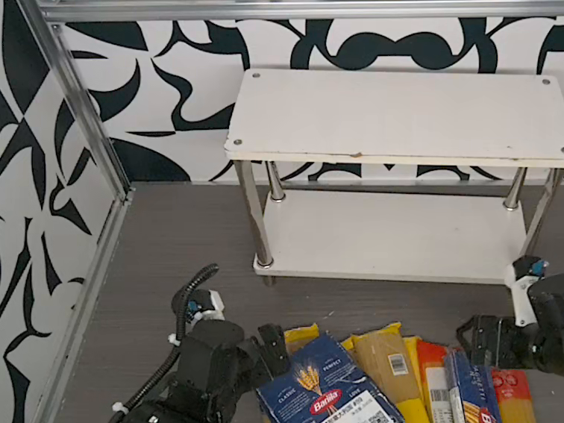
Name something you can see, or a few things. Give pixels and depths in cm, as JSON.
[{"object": "red spaghetti bag labelled", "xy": [439, 363], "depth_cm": 91.8}, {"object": "white two-tier metal shelf", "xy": [428, 177], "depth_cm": 126.9}]
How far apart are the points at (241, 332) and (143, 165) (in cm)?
73.8
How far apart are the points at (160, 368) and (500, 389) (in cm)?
53.0
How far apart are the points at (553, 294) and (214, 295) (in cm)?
42.4
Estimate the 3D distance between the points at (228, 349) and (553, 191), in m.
0.519
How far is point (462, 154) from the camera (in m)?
0.784
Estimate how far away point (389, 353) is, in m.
0.925
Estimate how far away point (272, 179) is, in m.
1.071
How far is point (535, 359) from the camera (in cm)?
68.7
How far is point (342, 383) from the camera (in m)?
0.817
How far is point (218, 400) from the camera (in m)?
0.629
